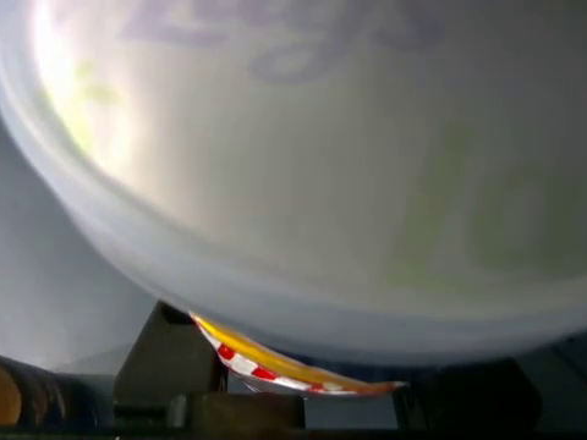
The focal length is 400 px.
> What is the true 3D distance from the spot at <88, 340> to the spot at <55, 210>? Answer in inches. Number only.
3.8
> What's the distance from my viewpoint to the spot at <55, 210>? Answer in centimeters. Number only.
26.8
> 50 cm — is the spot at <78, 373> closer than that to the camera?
Yep
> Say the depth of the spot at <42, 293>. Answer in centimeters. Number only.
24.0
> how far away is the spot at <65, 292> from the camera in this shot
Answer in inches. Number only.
9.5
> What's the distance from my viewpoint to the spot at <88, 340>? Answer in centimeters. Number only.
22.8
